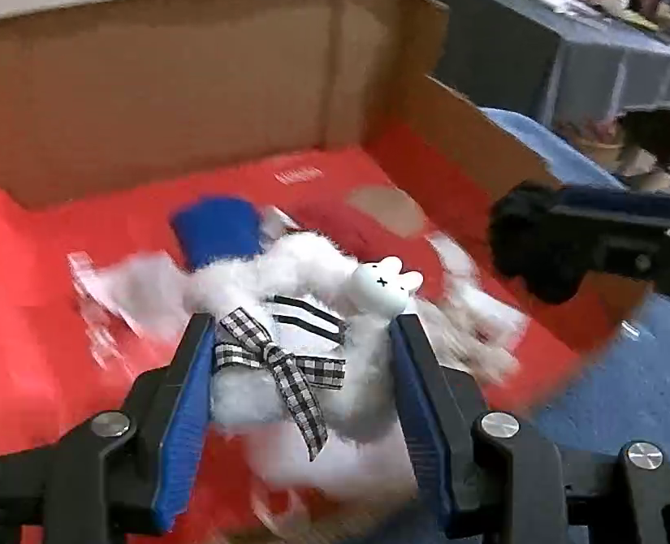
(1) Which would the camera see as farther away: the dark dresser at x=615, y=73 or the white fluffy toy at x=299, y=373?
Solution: the dark dresser
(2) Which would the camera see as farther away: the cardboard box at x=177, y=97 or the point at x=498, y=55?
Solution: the point at x=498, y=55
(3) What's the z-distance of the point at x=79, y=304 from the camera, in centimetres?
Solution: about 26 cm
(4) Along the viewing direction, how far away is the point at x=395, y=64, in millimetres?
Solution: about 373 mm
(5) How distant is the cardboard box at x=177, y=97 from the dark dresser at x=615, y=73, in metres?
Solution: about 1.01 m
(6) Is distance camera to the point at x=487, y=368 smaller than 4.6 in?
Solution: no
